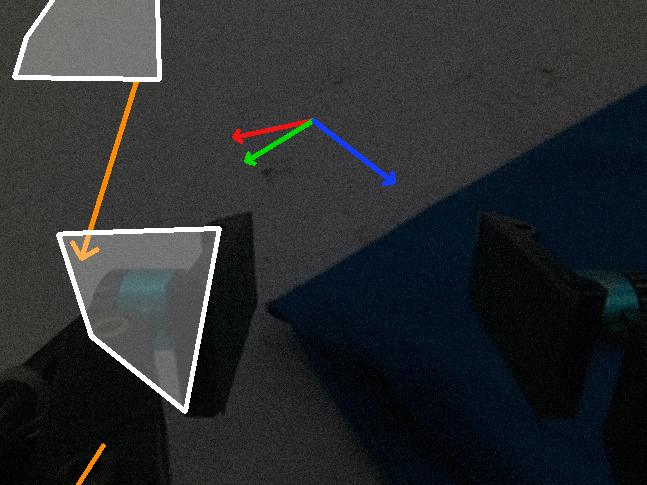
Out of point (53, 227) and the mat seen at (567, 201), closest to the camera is point (53, 227).
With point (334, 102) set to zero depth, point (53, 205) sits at -5 cm.
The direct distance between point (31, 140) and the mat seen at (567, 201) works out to 24 cm.
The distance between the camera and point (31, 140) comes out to 19 cm.
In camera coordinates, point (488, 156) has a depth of 21 cm.
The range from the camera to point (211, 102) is 22 cm.
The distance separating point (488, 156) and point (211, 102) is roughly 14 cm.
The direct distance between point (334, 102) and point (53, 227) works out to 14 cm.
